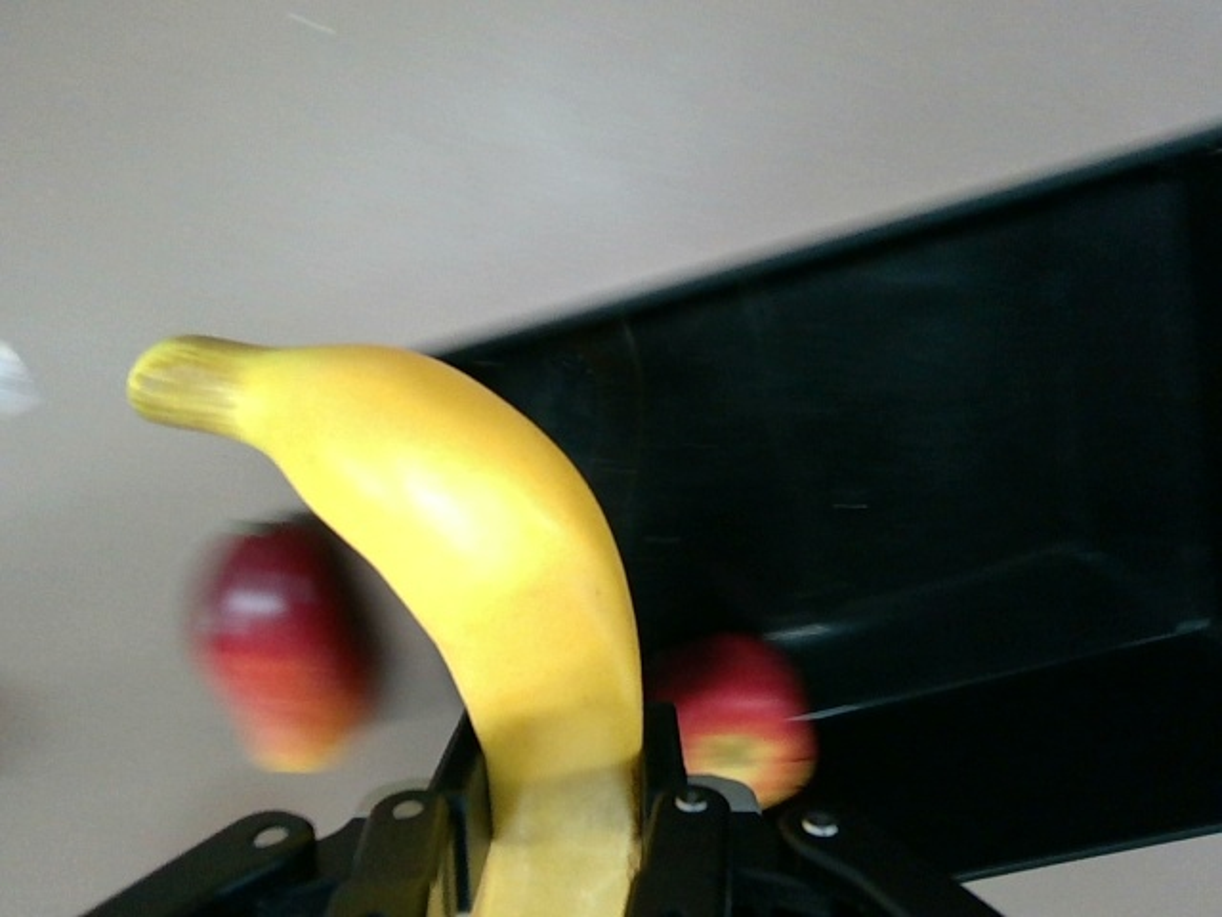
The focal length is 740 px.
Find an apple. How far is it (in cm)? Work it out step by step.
Location: (736, 692)
Opposite edges: (697, 640), (786, 798)
Size in the image = sqrt((786 - 697)**2 + (798 - 640)**2) = 181 px
Actual size ~ 7.2 cm
Distance = focal length * actual size / size in the image = 740 * 7.2 / 181 = 29.4 cm
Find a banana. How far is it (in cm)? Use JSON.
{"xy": [426, 472], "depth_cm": 12.2}
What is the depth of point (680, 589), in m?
0.352
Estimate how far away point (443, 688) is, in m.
0.371
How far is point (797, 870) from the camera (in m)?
0.105
